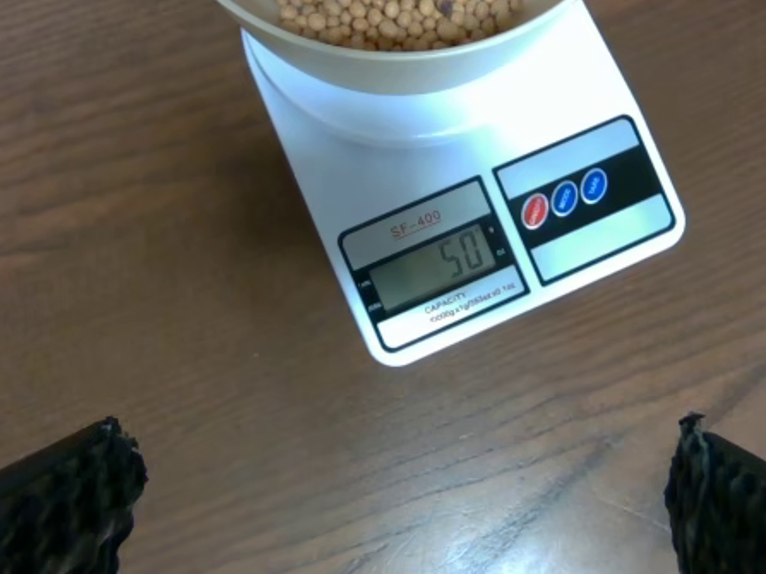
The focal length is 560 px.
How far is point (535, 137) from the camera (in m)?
0.246
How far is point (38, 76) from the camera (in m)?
0.268
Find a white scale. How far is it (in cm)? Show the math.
Location: (490, 191)
Opposite edges: (308, 207), (619, 74)
Apparent span = √((619 − 308)² + (207 − 74)²) = 338 px
Physical span ≈ 15.0 cm
Distance = focal length × physical span / apparent span = 560 × 15.0 / 338 = 24.9 cm
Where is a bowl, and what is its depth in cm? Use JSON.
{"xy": [413, 77], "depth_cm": 18.1}
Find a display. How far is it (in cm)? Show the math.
Location: (456, 257)
Opposite edges: (378, 291), (487, 245)
Apparent span = √((487 − 378)² + (291 − 245)²) = 118 px
Physical span ≈ 5.1 cm
Distance = focal length × physical span / apparent span = 560 × 5.1 / 118 = 24.2 cm
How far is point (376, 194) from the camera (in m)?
0.241
